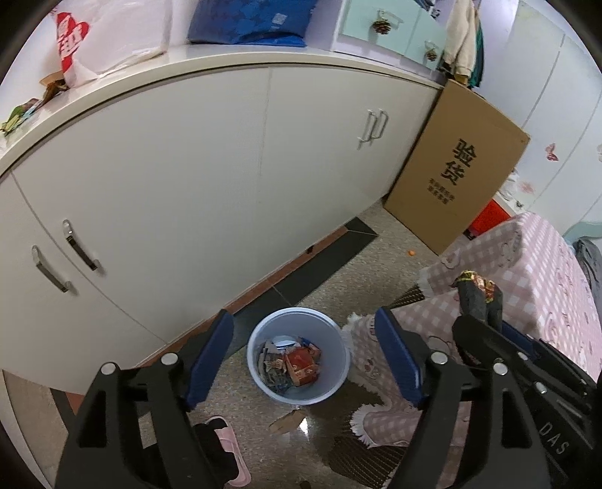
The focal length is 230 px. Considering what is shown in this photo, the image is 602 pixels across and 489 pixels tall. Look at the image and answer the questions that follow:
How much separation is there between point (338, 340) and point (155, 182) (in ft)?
1.736

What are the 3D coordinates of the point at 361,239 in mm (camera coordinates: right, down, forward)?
(283, -60, 1097)

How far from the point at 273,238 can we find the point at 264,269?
151 mm

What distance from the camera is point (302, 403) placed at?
0.440 m

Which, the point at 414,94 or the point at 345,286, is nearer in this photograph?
the point at 414,94

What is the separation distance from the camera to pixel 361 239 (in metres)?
1.097

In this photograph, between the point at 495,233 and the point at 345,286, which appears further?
the point at 345,286

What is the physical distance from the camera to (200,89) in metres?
0.216

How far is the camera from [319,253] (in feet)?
3.322

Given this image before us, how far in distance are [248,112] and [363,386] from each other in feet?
2.139

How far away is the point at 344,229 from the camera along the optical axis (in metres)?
1.114

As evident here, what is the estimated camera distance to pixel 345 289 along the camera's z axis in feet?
3.047

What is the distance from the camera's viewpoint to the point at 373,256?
1053 mm

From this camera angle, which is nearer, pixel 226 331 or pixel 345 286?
pixel 226 331

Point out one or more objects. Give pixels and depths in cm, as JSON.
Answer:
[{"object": "blue bin", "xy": [299, 354], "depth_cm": 67.9}, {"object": "black snack wrapper", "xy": [478, 297], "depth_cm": 11.5}, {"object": "cardboard box", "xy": [457, 166], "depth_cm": 82.9}]

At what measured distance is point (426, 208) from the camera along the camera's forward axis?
3.491ft

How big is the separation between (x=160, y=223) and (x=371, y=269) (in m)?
0.881

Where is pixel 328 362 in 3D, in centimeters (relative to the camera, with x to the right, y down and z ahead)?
(7.4, 32.2, 61.9)
